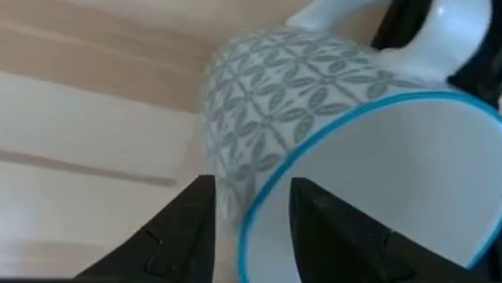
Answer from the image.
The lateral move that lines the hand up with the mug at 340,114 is 20 mm right.
